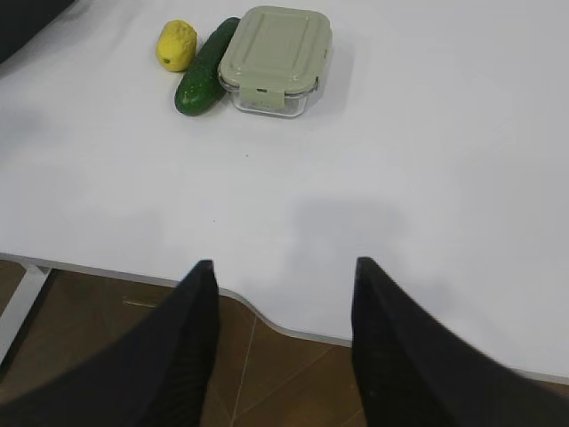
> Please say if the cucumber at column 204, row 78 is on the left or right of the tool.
Left
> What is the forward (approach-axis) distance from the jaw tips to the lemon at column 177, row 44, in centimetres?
43.0cm
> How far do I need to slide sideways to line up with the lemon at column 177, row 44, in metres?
Left 0.111m
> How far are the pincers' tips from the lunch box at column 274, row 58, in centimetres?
36.9cm
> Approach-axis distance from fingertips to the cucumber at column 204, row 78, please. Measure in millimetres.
383mm
